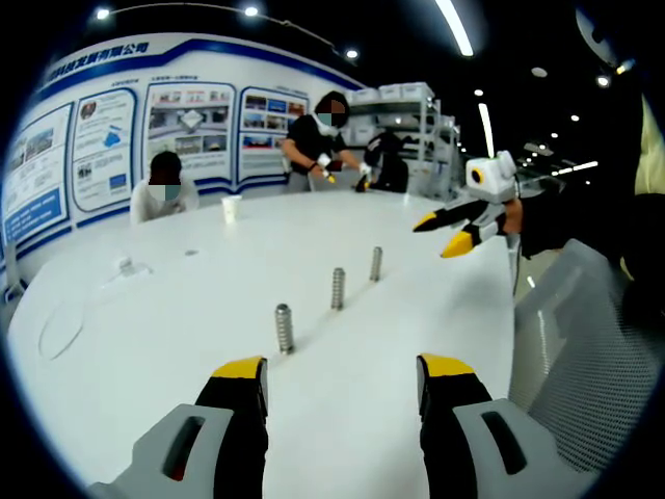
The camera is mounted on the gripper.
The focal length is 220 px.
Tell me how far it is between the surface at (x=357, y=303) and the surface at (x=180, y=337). Roughly 24.5 centimetres in a straight line.
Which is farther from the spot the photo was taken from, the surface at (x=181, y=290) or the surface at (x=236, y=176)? The surface at (x=236, y=176) is further.
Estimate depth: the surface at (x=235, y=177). I'd say 206.2 centimetres.
